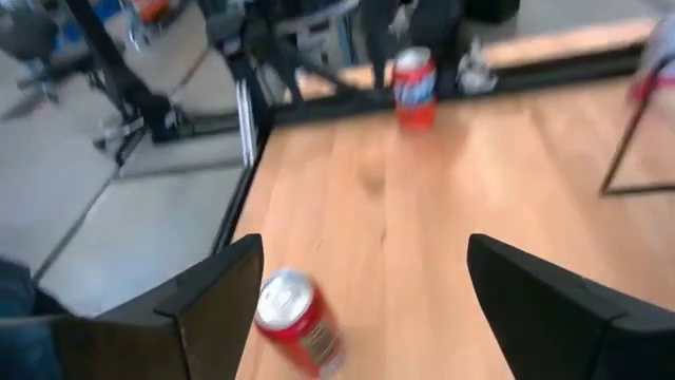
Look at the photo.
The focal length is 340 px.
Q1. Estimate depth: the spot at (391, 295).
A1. 0.40 metres.

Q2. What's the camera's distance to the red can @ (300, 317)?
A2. 0.28 metres.

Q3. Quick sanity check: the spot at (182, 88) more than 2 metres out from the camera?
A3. Yep.

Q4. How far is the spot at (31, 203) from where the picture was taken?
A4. 2.28 metres.

